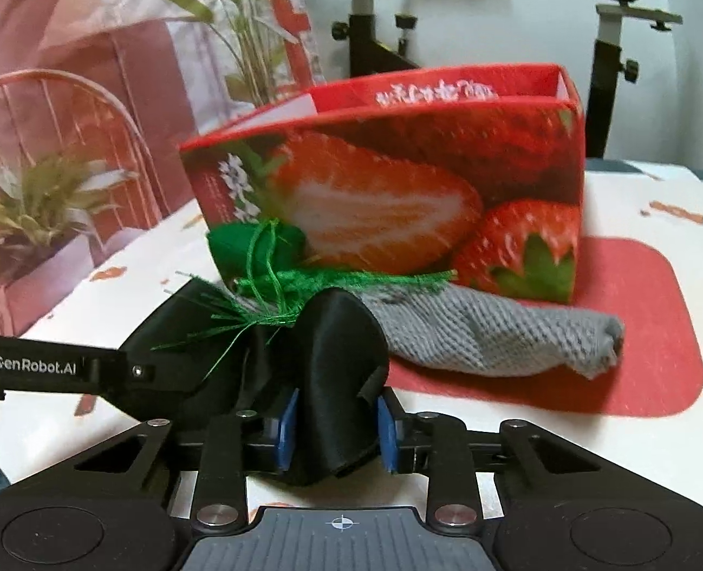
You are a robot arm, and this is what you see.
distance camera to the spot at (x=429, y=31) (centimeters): 100
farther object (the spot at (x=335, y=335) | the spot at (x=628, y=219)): spot at (x=628, y=219)
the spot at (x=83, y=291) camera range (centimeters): 42
